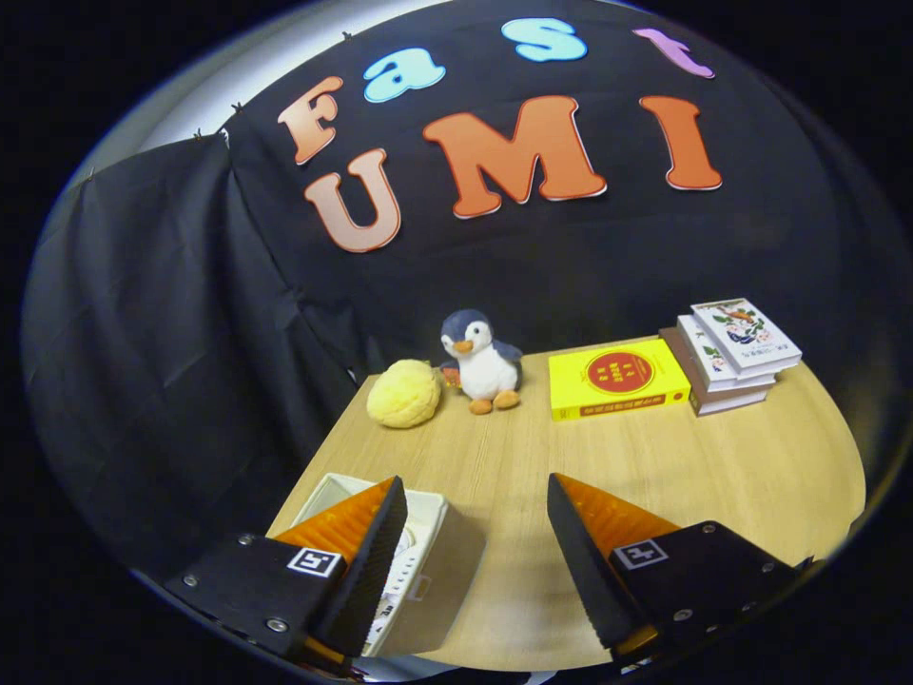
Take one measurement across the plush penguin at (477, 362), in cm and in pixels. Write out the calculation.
Actual span: about 13.8 cm
Edges: (454, 378), (508, 343)
Span in pixels = sqrt((508 - 454)^2 + (378 - 343)^2) = 64 px
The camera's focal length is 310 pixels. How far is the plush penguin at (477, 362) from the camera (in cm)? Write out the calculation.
Depth = focal length * actual span / span in pixels = 310 * 13.8 / 64 = 66.8 cm
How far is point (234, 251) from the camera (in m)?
0.80
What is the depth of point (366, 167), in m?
0.67
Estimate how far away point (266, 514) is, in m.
0.76
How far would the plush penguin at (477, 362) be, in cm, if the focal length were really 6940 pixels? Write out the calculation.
Depth = focal length * actual span / span in pixels = 6940 * 13.8 / 64 = 1496.4 cm
